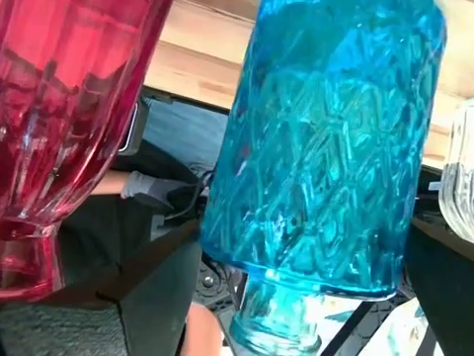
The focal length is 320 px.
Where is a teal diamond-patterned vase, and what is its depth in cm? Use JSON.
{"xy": [314, 192], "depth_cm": 8.2}
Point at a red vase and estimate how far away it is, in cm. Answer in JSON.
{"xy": [50, 57], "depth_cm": 8.3}
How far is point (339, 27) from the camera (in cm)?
8.2
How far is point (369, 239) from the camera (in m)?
0.084
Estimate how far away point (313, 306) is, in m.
0.086
